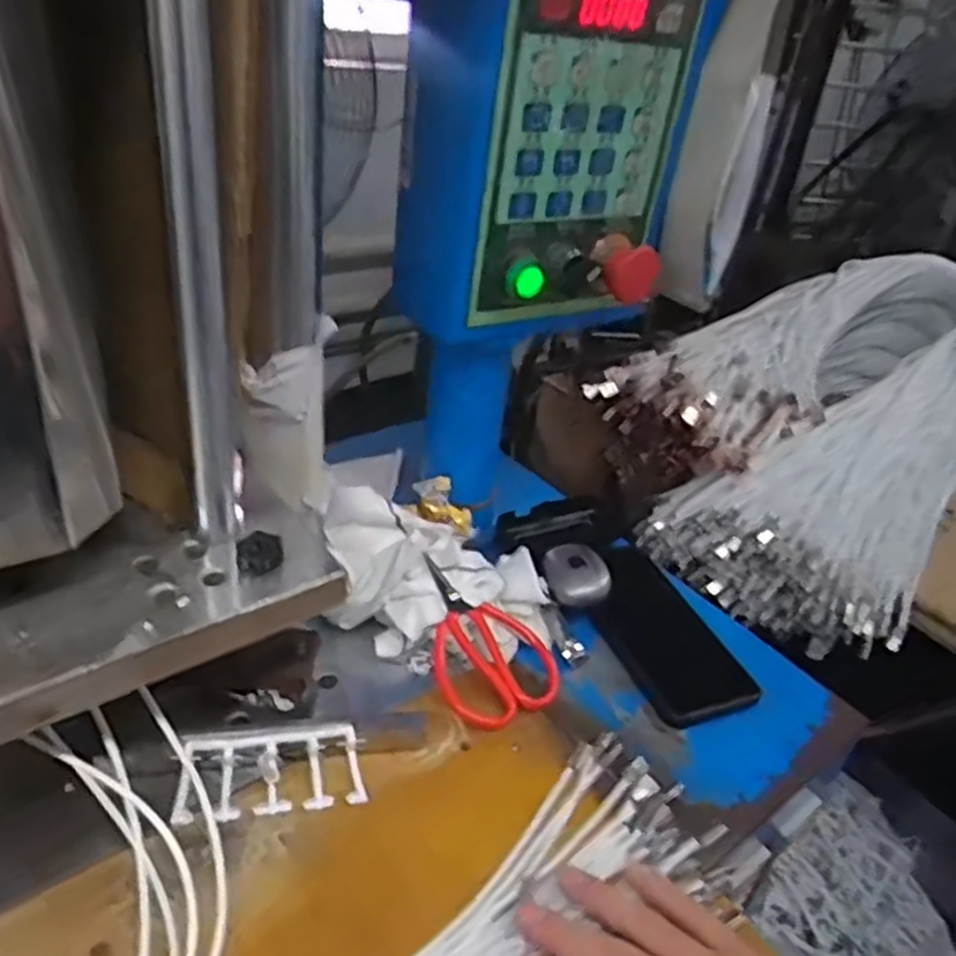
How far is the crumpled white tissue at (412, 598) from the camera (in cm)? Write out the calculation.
Opposite edges: (330, 552), (550, 641)
True span ≈ 16.7 cm
Span in pixels = √((550 - 330)² + (641 - 552)²) = 237 px
Focal length ≈ 780 px
Distance = focal length · true span / span in pixels = 780 · 16.7 / 237 = 55.0 cm
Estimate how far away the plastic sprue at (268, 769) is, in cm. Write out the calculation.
Opposite edges: (171, 807), (367, 790)
True span ≈ 10.9 cm
Span in pixels = √((367 - 171)² + (807 - 790)²) = 197 px
Distance = focal length · true span / span in pixels = 780 · 10.9 / 197 = 43.2 cm
